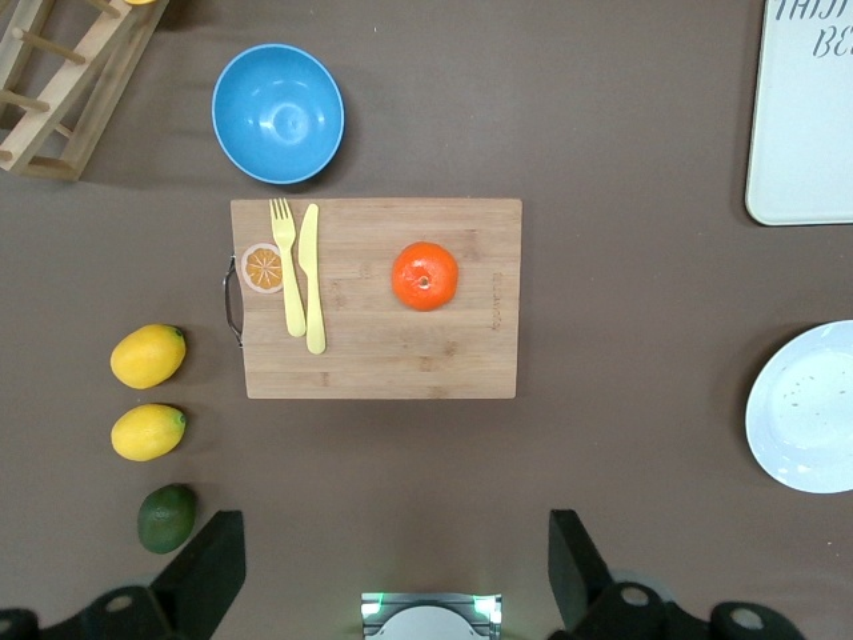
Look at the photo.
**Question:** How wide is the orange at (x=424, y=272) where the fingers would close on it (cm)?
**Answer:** The orange at (x=424, y=272): about 7.0cm.

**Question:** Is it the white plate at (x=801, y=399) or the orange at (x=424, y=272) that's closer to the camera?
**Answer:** The orange is closest.

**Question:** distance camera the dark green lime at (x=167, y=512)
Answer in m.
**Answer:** The dark green lime at (x=167, y=512) sits about 0.624m away.

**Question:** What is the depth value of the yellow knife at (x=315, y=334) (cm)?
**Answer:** 61.3cm, roughly.

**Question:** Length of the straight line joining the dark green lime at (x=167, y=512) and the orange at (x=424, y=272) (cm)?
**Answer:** Close to 43.0cm.

